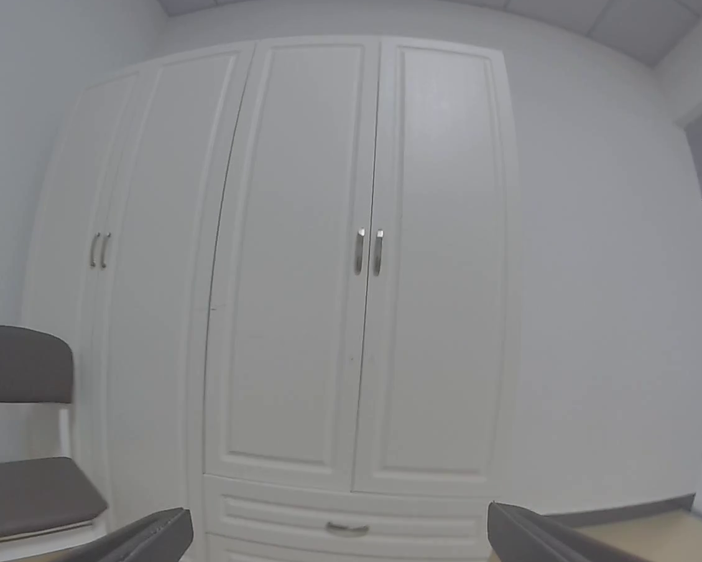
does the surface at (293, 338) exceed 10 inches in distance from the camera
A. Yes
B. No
A.
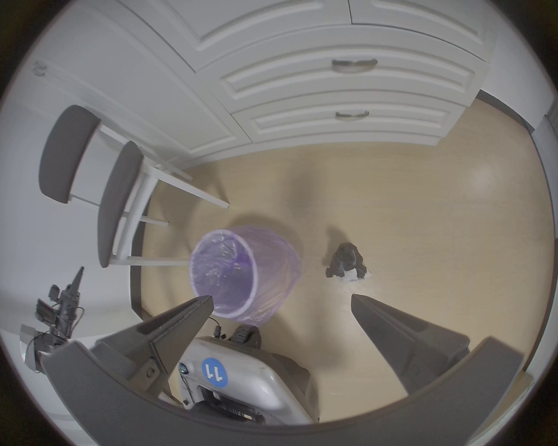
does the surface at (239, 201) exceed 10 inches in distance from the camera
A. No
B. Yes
B.
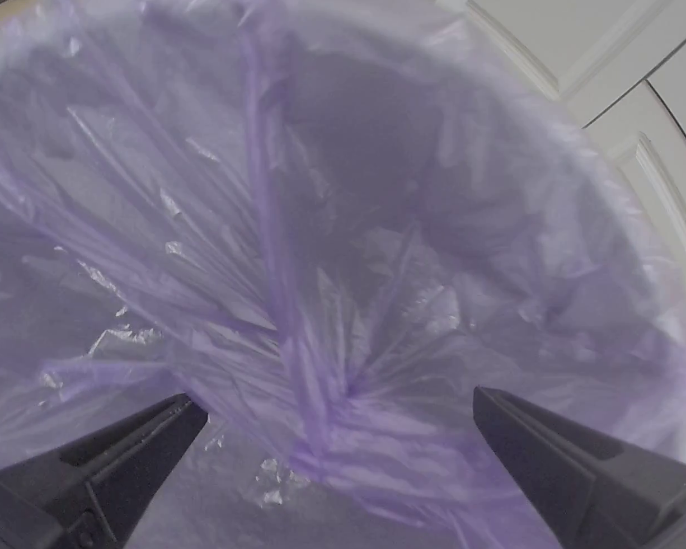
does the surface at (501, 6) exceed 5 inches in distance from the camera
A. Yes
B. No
A.
